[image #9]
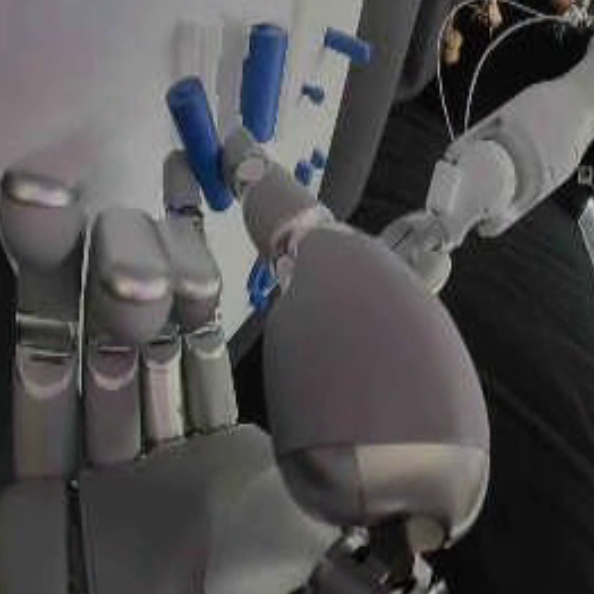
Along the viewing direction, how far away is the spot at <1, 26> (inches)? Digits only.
2.1
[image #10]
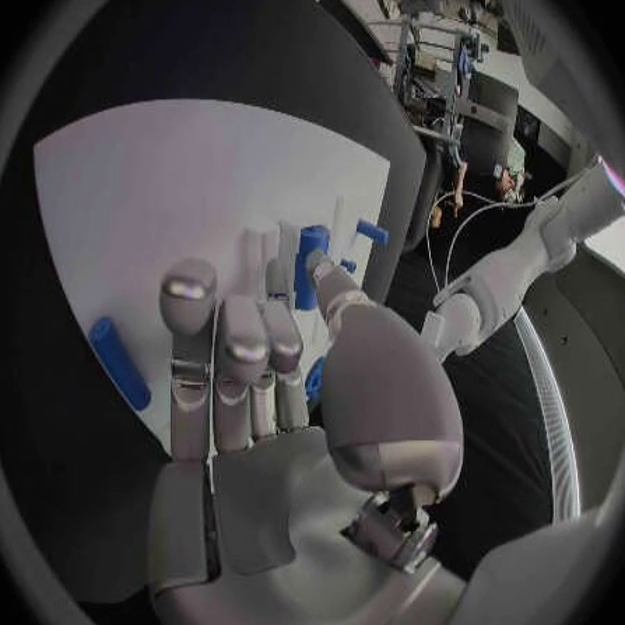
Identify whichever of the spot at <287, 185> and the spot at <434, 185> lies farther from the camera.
spot at <434, 185>
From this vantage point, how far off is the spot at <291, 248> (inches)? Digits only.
5.9
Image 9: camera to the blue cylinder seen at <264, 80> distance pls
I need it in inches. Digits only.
6.3
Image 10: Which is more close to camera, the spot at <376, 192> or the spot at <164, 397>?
spot at <164, 397>
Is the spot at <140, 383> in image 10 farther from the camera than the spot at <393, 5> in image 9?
Nope.
